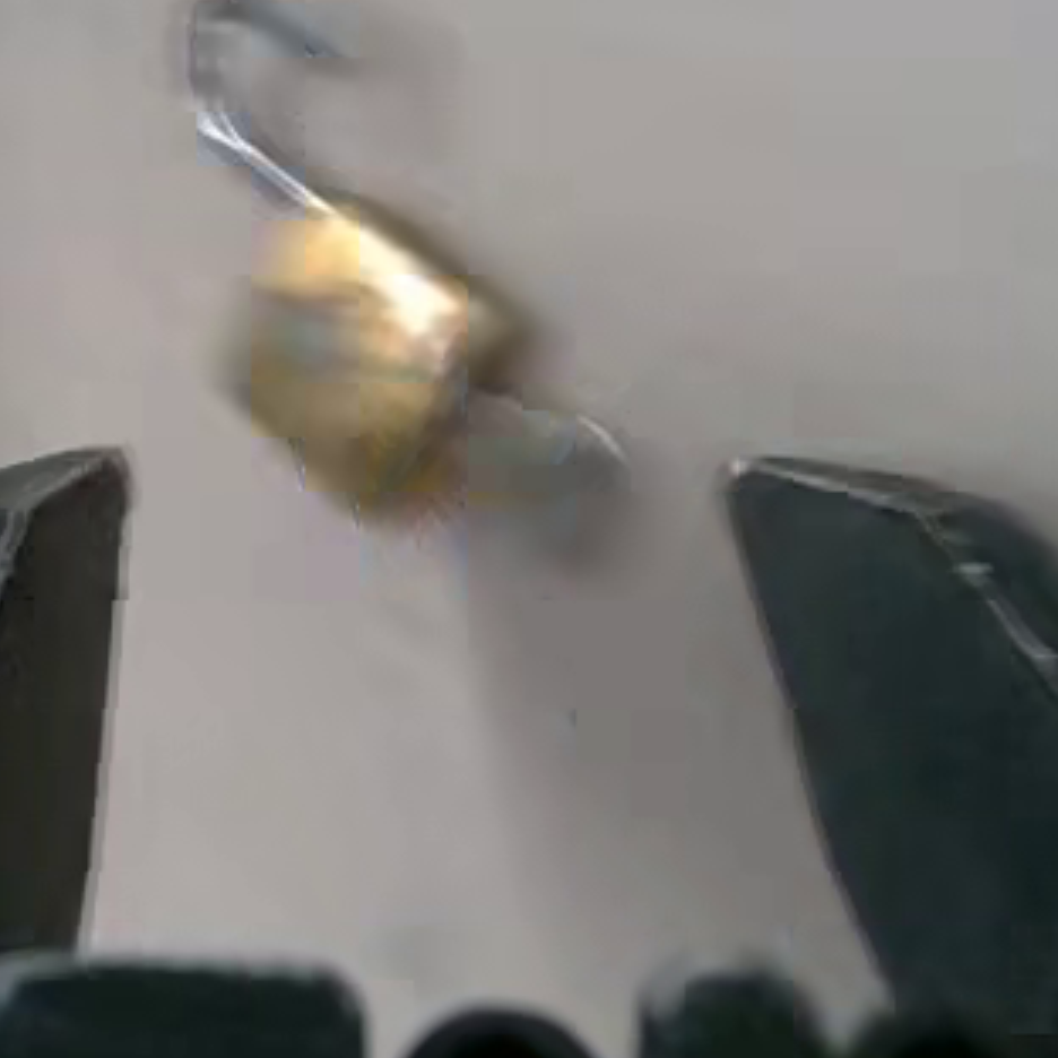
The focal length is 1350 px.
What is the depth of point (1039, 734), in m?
0.069
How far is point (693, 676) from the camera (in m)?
0.105
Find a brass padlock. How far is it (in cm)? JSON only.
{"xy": [371, 354], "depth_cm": 11.7}
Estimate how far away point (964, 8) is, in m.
0.090
